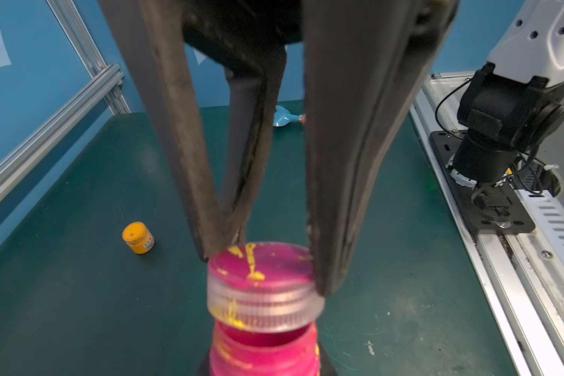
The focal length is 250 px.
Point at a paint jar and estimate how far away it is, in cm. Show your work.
Pixel: (138, 236)
Edges: (128, 225), (148, 250)
Span in pixels = sqrt((148 - 128)**2 + (250 - 225)**2) = 32 px
Actual span ~ 4.3 cm
Depth = focal length * actual span / span in pixels = 250 * 4.3 / 32 = 33.6 cm
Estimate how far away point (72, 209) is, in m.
0.455
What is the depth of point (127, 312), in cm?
32.1
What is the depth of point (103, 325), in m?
0.315
